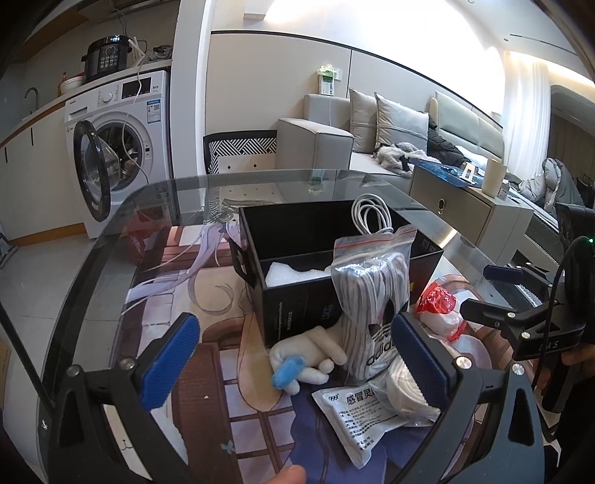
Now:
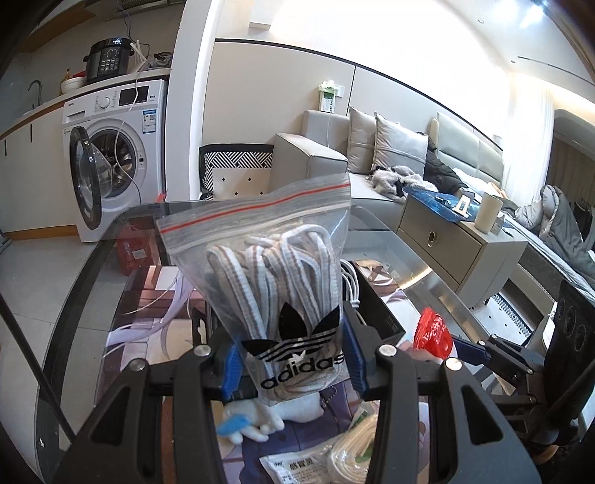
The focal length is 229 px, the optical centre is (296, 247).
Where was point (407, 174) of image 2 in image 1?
[410, 150]
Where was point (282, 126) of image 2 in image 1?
[283, 111]
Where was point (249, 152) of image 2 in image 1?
[253, 138]
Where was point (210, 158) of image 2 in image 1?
[214, 146]
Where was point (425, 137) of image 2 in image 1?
[425, 115]
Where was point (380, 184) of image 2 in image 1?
[386, 160]
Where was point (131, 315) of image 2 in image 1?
[154, 270]
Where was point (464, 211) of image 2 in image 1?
[470, 179]
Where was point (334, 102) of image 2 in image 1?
[333, 85]
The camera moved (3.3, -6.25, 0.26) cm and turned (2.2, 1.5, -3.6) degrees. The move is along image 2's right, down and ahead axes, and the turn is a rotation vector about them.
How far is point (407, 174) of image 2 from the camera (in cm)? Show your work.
Match in image 1: (410, 150)
Lens distortion: too large to triangulate
Depth by eye ~ 125.7 cm
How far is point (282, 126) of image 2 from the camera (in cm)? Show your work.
Match in image 1: (283, 111)
Lens distortion: too large to triangulate
Depth by eye ~ 145.6 cm
